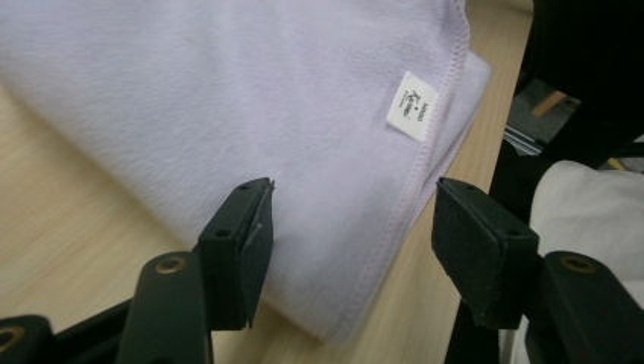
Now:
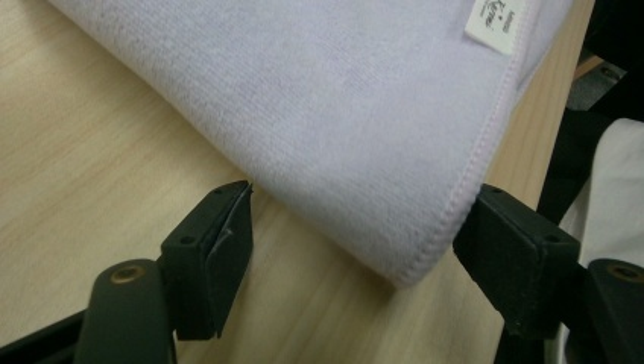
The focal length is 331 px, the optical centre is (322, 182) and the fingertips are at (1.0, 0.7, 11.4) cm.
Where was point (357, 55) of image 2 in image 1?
[292, 149]
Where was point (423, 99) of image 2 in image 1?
[345, 185]
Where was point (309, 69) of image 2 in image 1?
[250, 166]
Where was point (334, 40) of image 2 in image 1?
[272, 138]
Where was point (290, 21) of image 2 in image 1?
[237, 126]
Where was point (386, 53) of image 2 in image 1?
[318, 145]
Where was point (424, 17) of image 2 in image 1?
[353, 107]
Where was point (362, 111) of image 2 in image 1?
[295, 198]
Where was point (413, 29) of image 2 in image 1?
[343, 120]
